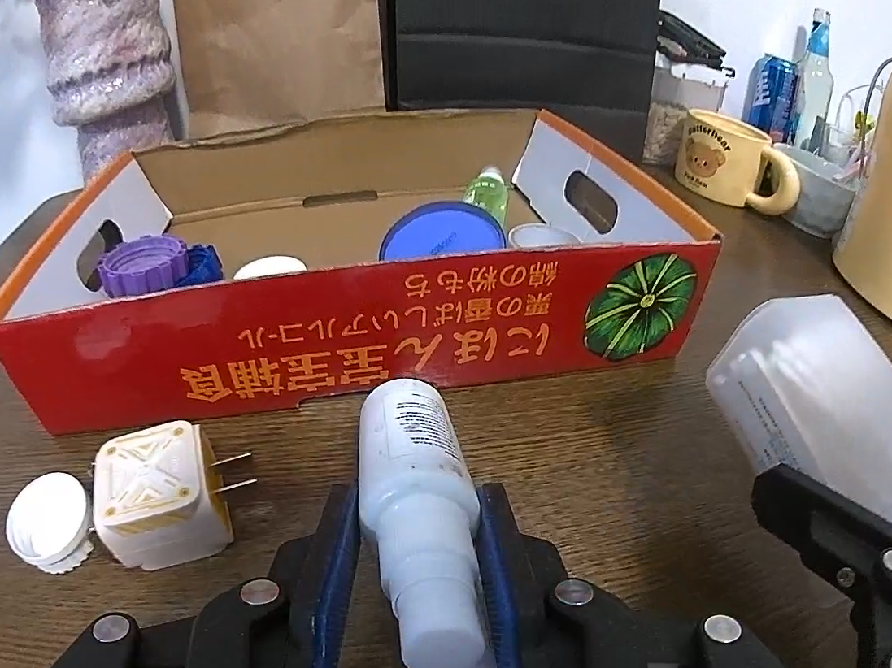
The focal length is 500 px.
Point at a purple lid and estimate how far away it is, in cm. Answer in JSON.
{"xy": [145, 264], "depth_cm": 23.9}
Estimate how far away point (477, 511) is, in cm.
10.7
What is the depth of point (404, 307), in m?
0.183
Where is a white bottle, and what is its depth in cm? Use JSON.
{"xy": [420, 514], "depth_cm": 9.9}
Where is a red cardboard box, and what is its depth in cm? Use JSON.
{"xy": [317, 191], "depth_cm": 36.9}
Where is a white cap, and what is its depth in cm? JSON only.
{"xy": [50, 518], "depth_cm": 14.7}
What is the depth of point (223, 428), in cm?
20.3
